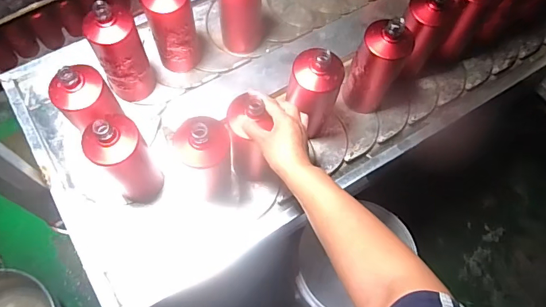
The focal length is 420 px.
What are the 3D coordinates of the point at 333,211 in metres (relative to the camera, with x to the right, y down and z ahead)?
(0.068, 0.066, 0.478)

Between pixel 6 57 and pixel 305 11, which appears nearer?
pixel 305 11

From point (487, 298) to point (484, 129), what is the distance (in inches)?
22.20

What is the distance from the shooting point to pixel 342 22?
0.909 meters

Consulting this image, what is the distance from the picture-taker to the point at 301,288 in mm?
1036

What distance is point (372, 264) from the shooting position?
16.71 inches

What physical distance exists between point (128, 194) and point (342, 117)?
0.423 meters

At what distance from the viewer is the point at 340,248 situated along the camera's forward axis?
0.456 meters

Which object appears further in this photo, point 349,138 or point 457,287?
point 457,287

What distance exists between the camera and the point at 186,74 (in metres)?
0.856

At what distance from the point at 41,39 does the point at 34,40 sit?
0.022m

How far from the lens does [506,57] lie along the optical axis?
898 millimetres

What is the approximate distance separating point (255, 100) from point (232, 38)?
29.0 cm

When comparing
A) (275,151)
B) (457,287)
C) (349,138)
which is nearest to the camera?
(275,151)

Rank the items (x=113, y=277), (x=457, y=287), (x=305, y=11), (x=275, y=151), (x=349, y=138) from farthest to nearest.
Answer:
1. (x=457, y=287)
2. (x=305, y=11)
3. (x=349, y=138)
4. (x=113, y=277)
5. (x=275, y=151)

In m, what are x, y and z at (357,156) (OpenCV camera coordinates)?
(0.156, 0.005, 0.787)

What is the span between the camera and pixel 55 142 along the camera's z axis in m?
0.788

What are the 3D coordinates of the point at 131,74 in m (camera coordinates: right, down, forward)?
(-0.252, -0.141, 0.745)

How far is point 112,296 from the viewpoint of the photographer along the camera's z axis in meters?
0.672

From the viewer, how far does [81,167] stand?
0.788 metres

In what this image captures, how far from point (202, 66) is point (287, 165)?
40.4 cm

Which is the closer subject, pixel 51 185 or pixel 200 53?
pixel 51 185

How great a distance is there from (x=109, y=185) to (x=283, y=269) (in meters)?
0.706
